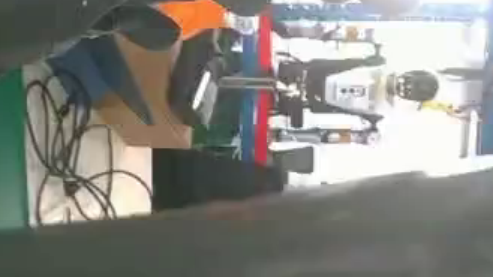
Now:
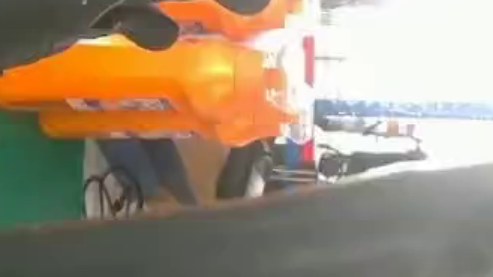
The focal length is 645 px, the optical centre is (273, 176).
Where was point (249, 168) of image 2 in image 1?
[201, 67]
